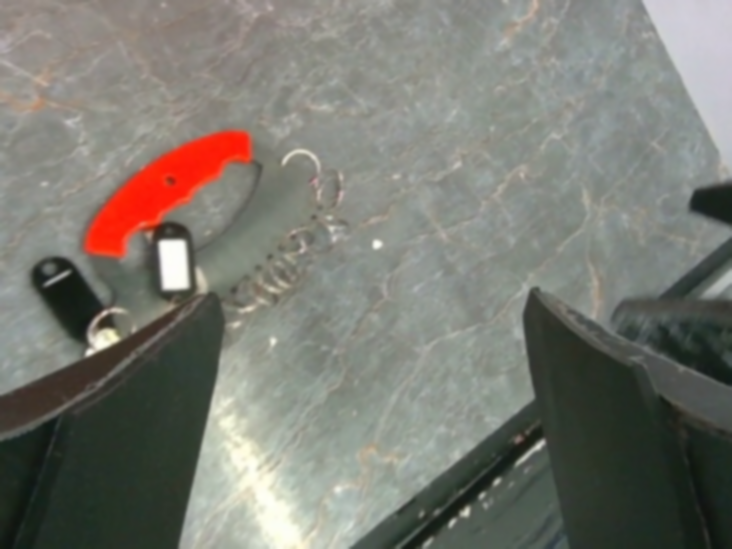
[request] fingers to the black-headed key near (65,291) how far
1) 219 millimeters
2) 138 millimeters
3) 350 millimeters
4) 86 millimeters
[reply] 1
